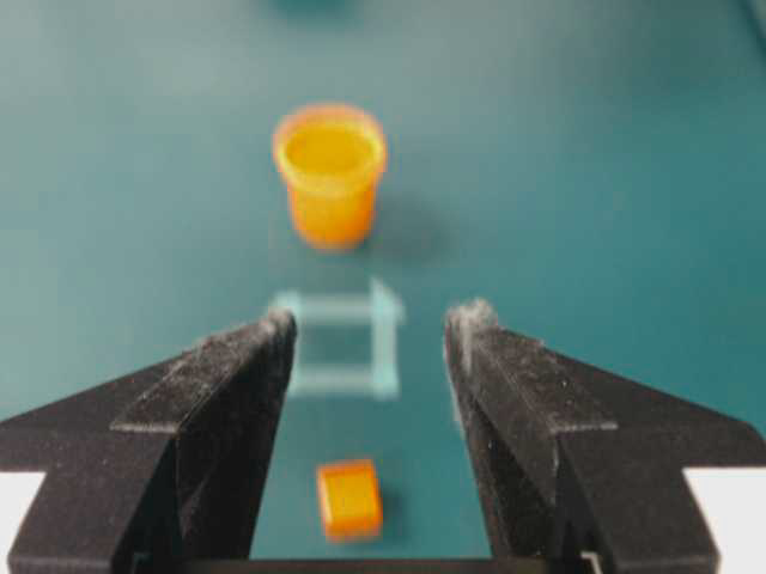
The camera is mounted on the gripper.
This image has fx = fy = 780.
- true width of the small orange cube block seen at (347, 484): 2.7 centimeters.
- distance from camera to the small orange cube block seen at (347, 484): 35.4 centimeters.
